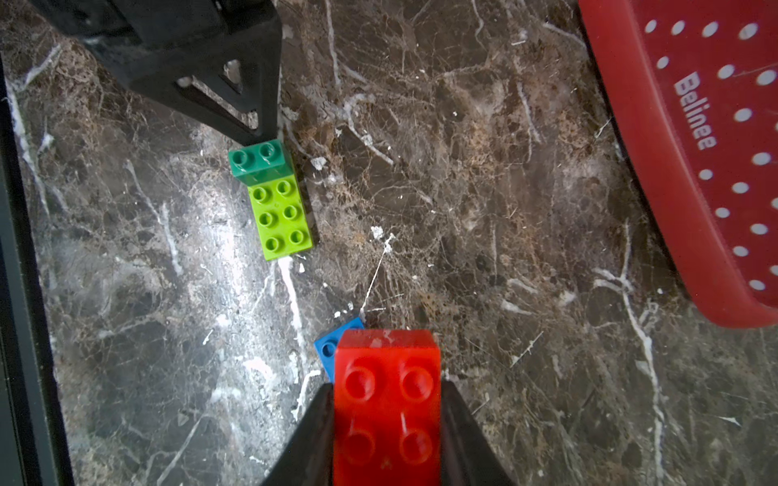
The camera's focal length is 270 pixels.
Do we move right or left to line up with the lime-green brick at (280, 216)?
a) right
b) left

b

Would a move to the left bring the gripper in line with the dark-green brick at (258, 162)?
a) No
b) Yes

b

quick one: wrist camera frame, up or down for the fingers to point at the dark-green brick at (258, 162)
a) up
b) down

a

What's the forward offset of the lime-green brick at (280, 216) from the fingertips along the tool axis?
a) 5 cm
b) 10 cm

b

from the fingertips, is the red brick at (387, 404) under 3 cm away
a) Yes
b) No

a

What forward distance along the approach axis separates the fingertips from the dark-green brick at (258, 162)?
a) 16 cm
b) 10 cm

b

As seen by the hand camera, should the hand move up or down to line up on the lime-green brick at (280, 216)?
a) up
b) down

a

